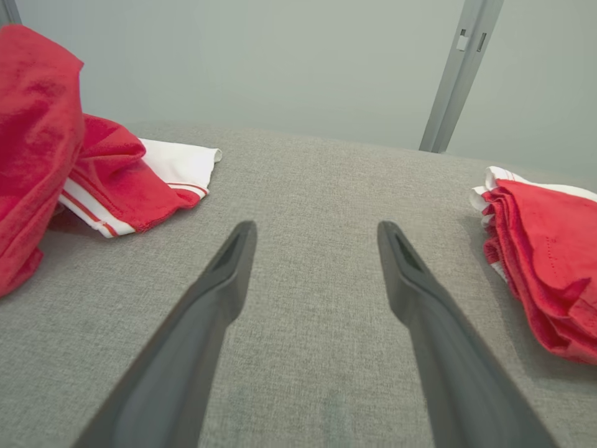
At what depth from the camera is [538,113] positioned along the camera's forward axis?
62.4cm

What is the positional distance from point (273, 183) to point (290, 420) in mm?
207

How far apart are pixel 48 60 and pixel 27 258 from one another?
127mm

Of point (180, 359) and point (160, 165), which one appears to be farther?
point (160, 165)

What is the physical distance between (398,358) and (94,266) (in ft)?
0.695

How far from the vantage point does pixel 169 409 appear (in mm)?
59

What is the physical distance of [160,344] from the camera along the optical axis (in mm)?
65

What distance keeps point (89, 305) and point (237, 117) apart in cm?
63.0

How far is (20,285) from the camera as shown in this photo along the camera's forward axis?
0.658 ft

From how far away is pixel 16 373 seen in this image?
0.531 ft

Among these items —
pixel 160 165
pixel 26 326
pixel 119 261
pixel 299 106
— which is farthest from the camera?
pixel 299 106

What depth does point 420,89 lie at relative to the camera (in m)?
0.632

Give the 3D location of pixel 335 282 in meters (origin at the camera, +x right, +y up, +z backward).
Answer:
(0.027, -0.041, -0.214)

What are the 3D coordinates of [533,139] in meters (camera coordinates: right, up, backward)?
(0.542, 0.196, -0.658)

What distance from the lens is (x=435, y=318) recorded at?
6.9 centimetres

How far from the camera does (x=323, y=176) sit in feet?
1.055

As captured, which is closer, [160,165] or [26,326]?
[26,326]

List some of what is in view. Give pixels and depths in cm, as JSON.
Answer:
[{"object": "crumpled cloth", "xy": [4, 155], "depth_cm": 19.3}, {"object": "folded garment", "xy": [587, 279], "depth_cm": 15.4}]
